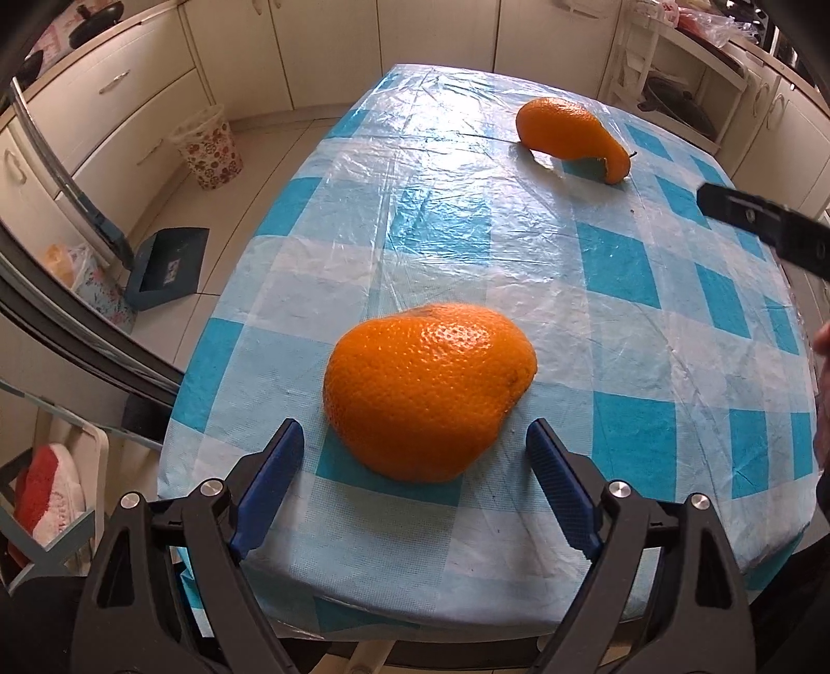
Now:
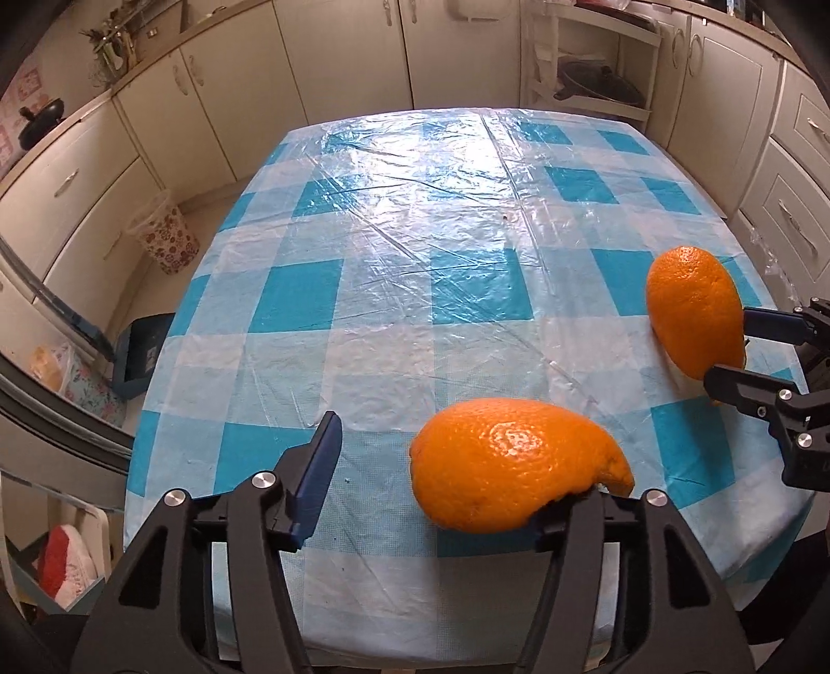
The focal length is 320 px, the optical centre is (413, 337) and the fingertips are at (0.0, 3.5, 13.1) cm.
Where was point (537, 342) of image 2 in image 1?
[664, 330]
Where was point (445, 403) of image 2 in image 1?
[600, 366]
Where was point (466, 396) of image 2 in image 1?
[616, 363]
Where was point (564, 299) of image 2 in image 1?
[680, 299]
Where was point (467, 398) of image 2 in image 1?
[616, 365]
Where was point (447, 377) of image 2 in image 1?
[601, 342]
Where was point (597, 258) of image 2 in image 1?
[698, 272]
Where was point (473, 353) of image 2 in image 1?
[620, 325]
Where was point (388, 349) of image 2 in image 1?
[549, 302]
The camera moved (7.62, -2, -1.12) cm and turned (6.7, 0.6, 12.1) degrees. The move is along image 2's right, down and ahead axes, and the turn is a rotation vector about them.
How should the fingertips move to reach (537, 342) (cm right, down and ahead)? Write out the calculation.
In image 1: (664, 330)
Lens distortion: too large to triangulate
Estimated depth ≈ 15.6 cm
Right of the camera ≈ 6.4 cm
Down from the camera ≈ 0.3 cm
From the fingertips = (right, down, depth) − fingertips = (6.4, 0.3, 15.6) − (0.0, 3.5, 13.1) = (6.4, -3.2, 2.5) cm
If I closed now, would that point be between the fingertips? no
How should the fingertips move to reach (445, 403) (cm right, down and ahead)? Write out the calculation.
In image 1: (600, 366)
Lens distortion: too large to triangulate
Estimated depth ≈ 14.5 cm
Right of the camera = (x − centre x) × depth ÷ focal length = (445 − 413) × 14.5 ÷ 320 = 1.4 cm
Down from the camera = (y − centre y) × depth ÷ focal length = (403 − 337) × 14.5 ÷ 320 = 3.0 cm
From the fingertips = (right, down, depth) − fingertips = (1.4, 3.0, 14.5) − (0.0, 3.5, 13.1) = (1.4, -0.5, 1.4) cm
If I closed now, would that point be between the fingertips? maybe
